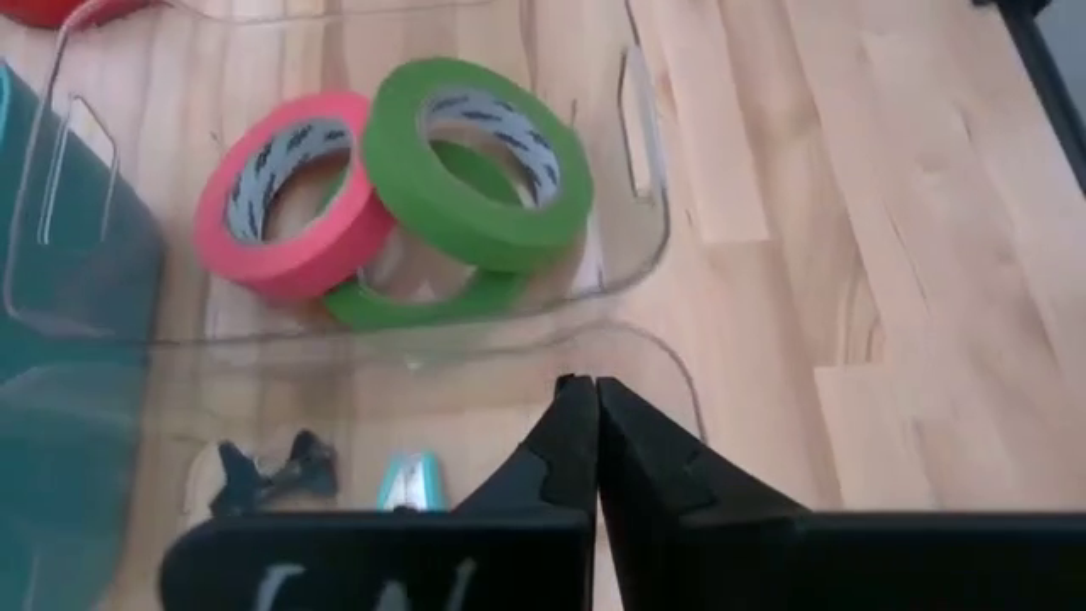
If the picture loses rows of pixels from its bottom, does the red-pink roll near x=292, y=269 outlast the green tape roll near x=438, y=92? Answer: no
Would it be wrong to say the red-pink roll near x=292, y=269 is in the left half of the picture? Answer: no
